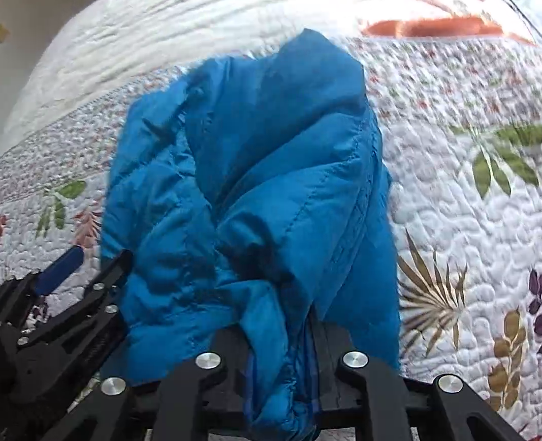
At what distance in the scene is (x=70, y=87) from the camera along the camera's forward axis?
0.554m

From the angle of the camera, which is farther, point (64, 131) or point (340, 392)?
point (64, 131)

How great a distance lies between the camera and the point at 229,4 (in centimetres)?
47.2

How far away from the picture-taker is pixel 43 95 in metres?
0.612

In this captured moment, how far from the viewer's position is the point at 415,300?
227mm

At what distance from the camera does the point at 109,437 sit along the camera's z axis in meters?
0.045

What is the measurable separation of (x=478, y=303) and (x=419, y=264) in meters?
0.066

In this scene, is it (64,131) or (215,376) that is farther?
(64,131)

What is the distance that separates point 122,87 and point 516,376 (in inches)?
25.90

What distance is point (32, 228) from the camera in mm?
419

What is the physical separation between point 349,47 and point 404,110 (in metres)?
0.125

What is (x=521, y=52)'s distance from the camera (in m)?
0.272

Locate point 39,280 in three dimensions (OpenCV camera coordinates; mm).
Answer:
(-177, 46, 187)

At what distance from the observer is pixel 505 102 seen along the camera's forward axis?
273mm

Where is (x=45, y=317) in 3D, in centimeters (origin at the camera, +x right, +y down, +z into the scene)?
(-32.0, 13.7, 34.2)

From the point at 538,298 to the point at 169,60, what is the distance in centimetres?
59.0

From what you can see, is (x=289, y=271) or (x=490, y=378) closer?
(x=289, y=271)
